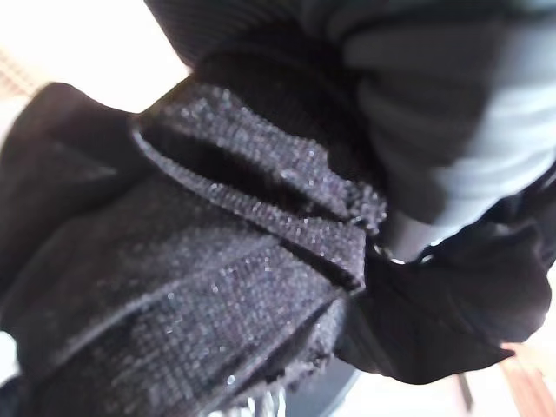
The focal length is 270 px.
Q: quick q: the spot at pixel (19, 335) under 3 cm from the cam?
A: no
Q: quick q: the spot at pixel (479, 82) under 2.7 cm from the cam?
A: no
Q: quick q: the spot at pixel (301, 27) under 10 cm from the cam?
A: yes
Q: quick q: the spot at pixel (51, 273) under 10 cm from the cam?
A: yes
Q: quick q: the spot at pixel (295, 62) under 10 cm from the cam?
A: yes
Q: quick q: the spot at pixel (20, 153) under 5 cm from the cam?
A: no
